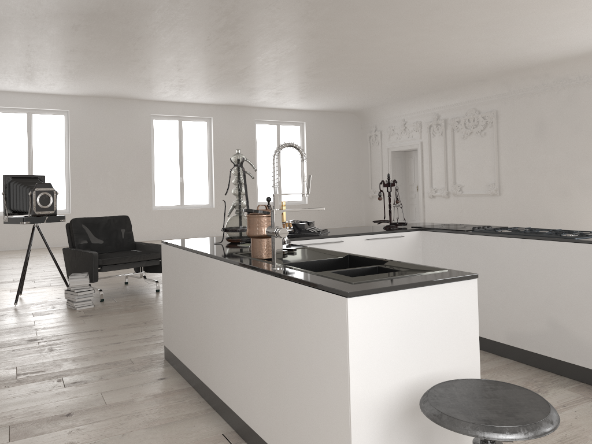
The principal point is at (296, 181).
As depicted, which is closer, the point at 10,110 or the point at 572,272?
the point at 572,272

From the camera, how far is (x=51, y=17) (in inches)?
289

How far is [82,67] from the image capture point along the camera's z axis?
1020 centimetres

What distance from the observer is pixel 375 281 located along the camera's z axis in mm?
1917

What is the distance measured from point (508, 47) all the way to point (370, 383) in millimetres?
9173

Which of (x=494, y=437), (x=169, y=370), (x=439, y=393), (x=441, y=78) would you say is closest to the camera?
(x=494, y=437)

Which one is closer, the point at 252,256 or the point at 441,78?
the point at 252,256

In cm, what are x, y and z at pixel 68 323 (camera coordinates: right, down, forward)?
(-222, 139, 500)

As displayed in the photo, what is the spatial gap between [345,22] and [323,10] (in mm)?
646

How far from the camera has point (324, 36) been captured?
8.55m

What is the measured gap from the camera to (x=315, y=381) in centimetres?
192

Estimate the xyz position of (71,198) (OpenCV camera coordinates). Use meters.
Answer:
(-5.68, 0.44, 12.97)

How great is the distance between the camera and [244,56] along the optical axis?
973 cm

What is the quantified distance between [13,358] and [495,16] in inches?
297

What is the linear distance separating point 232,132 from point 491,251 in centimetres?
1204

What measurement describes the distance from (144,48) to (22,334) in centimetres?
576

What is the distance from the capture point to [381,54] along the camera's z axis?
9780 mm

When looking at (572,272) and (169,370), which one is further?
(169,370)

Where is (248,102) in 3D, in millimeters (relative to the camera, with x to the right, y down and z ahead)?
(-1345, -2257, 14585)

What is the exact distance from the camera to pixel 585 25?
8.36 meters

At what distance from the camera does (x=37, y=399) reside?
3135 mm

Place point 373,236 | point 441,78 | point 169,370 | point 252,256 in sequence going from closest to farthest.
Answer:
point 252,256 → point 169,370 → point 373,236 → point 441,78

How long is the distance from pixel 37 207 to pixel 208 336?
3.99m
